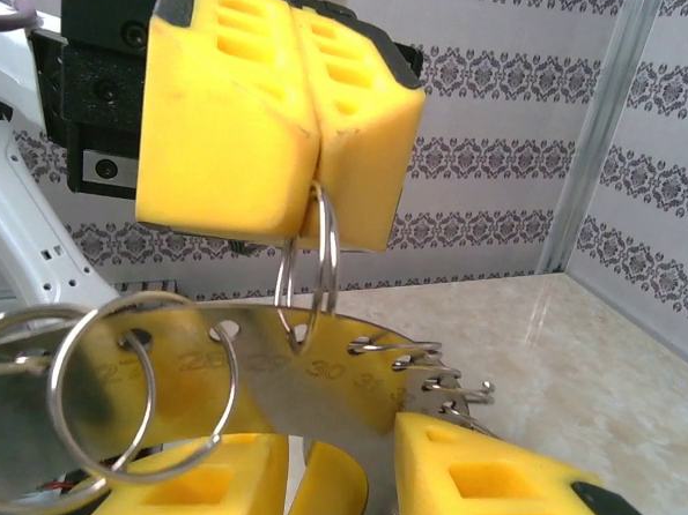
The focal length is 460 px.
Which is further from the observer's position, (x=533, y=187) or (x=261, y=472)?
(x=533, y=187)

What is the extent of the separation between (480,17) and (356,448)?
0.73 metres

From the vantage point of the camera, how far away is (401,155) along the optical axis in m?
0.08

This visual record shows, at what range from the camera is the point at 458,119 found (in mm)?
738

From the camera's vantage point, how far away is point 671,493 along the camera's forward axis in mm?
450

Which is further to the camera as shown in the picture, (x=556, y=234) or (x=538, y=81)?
(x=556, y=234)

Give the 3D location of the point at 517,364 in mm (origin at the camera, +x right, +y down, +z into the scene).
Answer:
(235, 145, 614)

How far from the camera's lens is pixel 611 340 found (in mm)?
683

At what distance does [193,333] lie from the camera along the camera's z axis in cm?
7.3

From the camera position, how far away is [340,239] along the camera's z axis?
0.241ft

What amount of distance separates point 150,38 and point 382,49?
50 mm

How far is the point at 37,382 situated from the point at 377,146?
0.204 ft

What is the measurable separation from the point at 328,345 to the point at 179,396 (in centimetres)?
2.7

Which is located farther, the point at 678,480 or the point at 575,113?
the point at 575,113

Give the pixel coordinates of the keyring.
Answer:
[328,259]

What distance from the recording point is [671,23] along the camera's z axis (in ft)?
2.27

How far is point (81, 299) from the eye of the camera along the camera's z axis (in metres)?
0.36

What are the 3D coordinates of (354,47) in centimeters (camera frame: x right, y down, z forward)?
(0.2, -4.4, 9.6)
